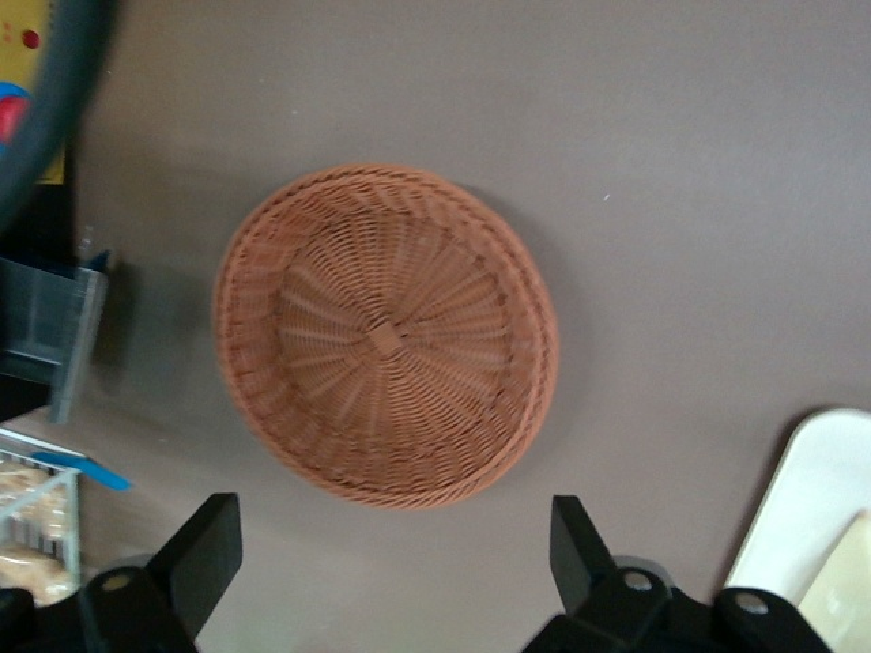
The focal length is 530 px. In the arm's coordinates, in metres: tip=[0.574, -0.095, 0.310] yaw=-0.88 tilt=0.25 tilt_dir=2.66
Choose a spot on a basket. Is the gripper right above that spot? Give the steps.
Basket: at (385, 323)
Going straight down, the gripper lands at: (502, 308)
Offset right in the image ≈ -0.102 m
Offset up in the image ≈ -0.018 m
Image right, in the arm's axes = (cos(yaw), sin(yaw)) = (cos(-0.88), sin(-0.88)) = (0.637, -0.771)
Image up, in the arm's axes = (-sin(yaw), cos(yaw)) = (0.771, 0.637)
Move = offset right × image right + offset up × image up = -0.102 × (0.637, -0.771) + (-0.018) × (0.771, 0.637) = (-0.079, 0.067) m
New position = tip + move = (0.574, -0.095) + (-0.079, 0.067) = (0.495, -0.028) m
Length of the move = √((-0.079)² + 0.067²) = 0.104 m
Lined up (within 0.02 m)? 0.104 ≥ 0.02, so no
